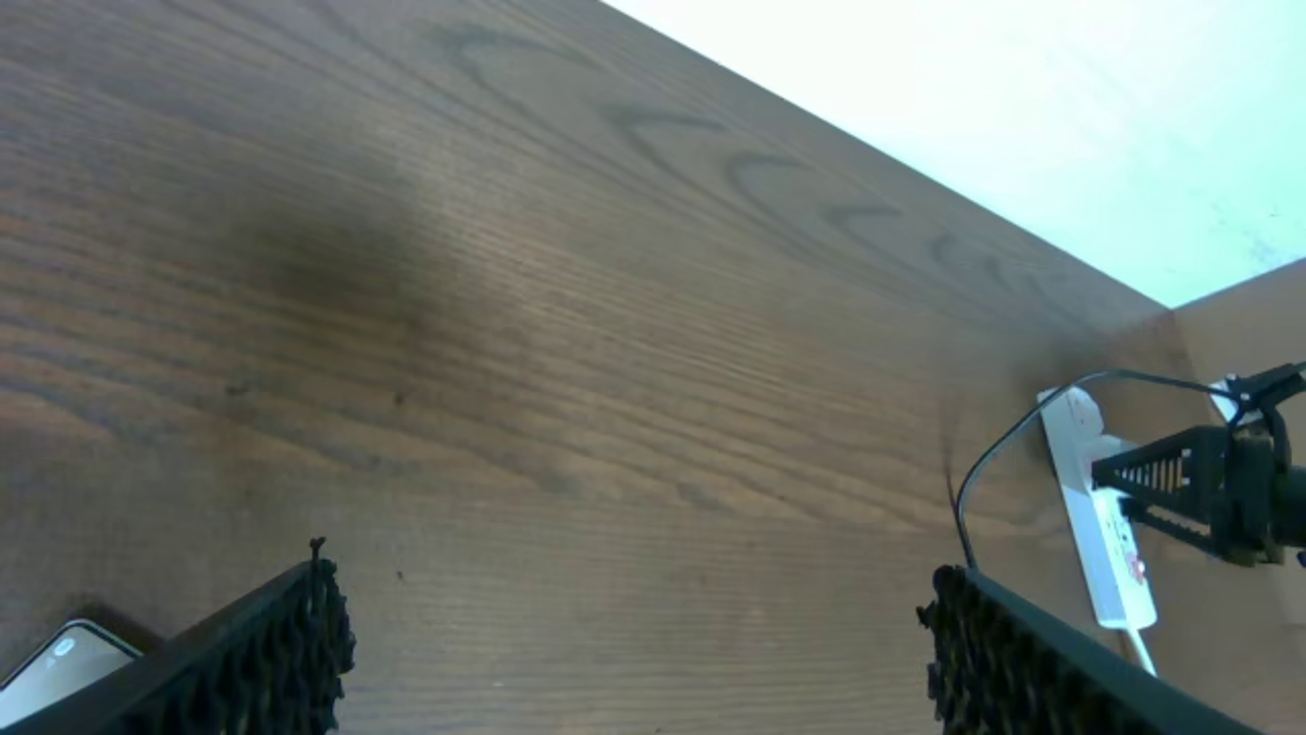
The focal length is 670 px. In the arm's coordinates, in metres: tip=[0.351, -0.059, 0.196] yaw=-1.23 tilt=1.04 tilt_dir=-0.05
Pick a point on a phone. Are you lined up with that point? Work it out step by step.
Phone: at (84, 652)
Spot straight below the gripper: (355, 660)
Offset right in the image ≈ -0.080 m
Offset up in the image ≈ -0.001 m
Image right, in the arm's axes = (cos(yaw), sin(yaw)) = (cos(-1.23), sin(-1.23)) = (0.334, -0.942)
Image up, in the arm's axes = (-sin(yaw), cos(yaw)) = (0.942, 0.334)
Move = offset right × image right + offset up × image up = -0.080 × (0.334, -0.942) + (-0.001) × (0.942, 0.334) = (-0.028, 0.075) m
New position = tip + move = (0.351, -0.059) + (-0.028, 0.075) = (0.323, 0.016) m
Length of the move = √((-0.028)² + 0.075²) = 0.080 m
Lined up (within 0.02 m)? 0.080 ≥ 0.02, so no
